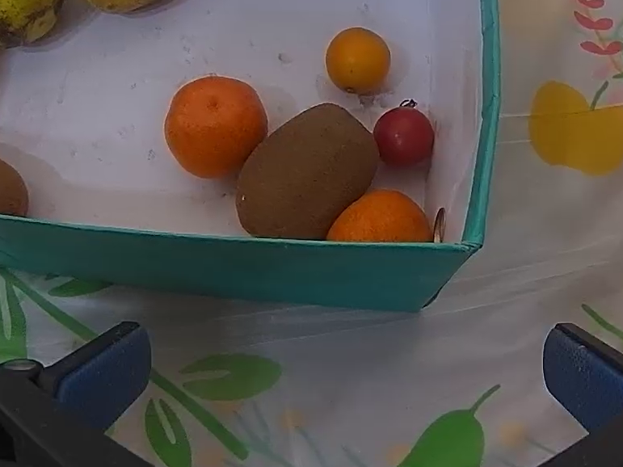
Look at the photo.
**Question:** With the camera held level facing north, which way from centre lies the red cherry-like fruit at pixel 406,137, east or west?
**Answer:** east

**Question:** Would panning the wrist camera slightly left bring the red cherry-like fruit at pixel 406,137 nearer the image centre?
**Answer:** no

**Question:** To line the round orange at pixel 216,119 up vertically with the brown kiwi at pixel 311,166 in the picture, must the round orange at pixel 216,119 slide to the left?
**Answer:** no

**Question:** From the camera's view, is it untrue that the round orange at pixel 216,119 is not to the right of the small orange fruit at pixel 383,213?
**Answer:** no

**Question:** If this photo were turned upside down, which would then appear lower in it: the small orange fruit at pixel 383,213 or the round orange at pixel 216,119?
**Answer:** the round orange

